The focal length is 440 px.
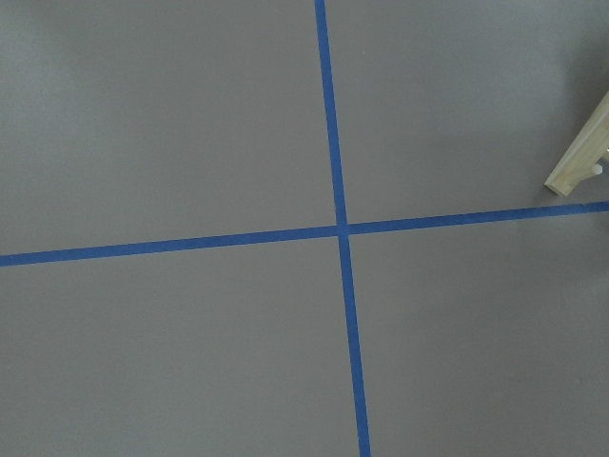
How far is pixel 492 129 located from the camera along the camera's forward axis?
1.404 feet

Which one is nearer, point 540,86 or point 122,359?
point 122,359

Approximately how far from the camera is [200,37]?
42.3 cm

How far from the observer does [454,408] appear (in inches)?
15.96

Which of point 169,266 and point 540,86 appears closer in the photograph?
point 169,266

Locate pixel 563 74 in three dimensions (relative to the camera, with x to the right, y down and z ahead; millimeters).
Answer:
(256, -154, 435)

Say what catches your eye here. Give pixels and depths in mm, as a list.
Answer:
- rack (581, 157): 414 mm

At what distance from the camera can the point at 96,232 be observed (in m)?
0.405

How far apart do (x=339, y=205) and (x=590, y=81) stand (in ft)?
0.920

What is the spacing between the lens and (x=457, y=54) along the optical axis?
43.3 cm

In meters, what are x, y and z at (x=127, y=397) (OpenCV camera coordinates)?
(-0.159, 0.149, 0.395)

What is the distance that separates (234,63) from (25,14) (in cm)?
20.5

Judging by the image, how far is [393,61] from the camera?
1.409 ft

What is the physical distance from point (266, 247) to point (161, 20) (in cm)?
24.0

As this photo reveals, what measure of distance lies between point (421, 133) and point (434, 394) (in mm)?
245

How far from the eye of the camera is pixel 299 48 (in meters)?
0.427

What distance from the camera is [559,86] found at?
434mm
